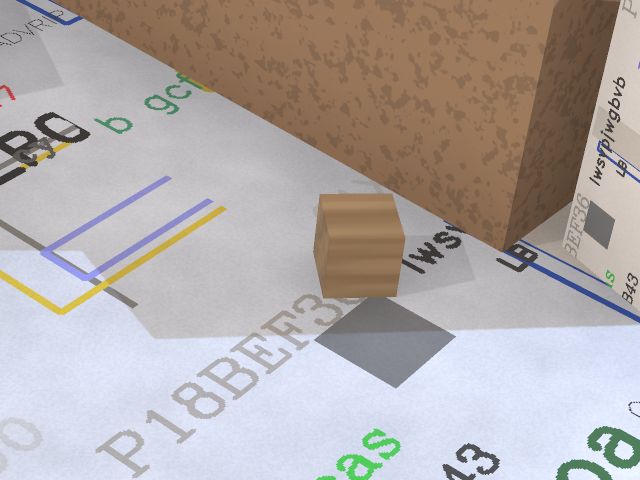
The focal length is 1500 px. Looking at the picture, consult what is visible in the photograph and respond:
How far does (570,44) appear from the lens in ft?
1.28

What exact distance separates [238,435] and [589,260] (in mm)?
120

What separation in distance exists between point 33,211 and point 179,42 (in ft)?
0.29

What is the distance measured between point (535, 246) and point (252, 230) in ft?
0.26

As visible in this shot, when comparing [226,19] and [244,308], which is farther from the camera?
[226,19]

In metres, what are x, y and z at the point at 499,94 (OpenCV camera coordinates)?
(0.048, -0.039, 0.397)

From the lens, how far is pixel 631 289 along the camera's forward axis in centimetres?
40.4

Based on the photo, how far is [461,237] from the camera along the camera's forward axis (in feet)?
1.39

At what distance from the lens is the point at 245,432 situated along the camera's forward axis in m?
0.36

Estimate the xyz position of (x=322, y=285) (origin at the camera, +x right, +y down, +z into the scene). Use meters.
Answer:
(0.001, 0.012, 0.398)

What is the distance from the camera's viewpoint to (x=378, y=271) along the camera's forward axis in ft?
1.29

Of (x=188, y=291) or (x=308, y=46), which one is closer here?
(x=188, y=291)

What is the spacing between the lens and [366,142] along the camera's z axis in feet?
1.44

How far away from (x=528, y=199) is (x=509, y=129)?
2.7cm

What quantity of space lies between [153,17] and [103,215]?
3.49 inches

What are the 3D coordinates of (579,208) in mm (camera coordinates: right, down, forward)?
(72, -9, 413)

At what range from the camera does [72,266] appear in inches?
15.70

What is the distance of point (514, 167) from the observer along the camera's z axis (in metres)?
0.40

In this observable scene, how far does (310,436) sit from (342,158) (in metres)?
0.12

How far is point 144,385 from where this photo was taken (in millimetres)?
365
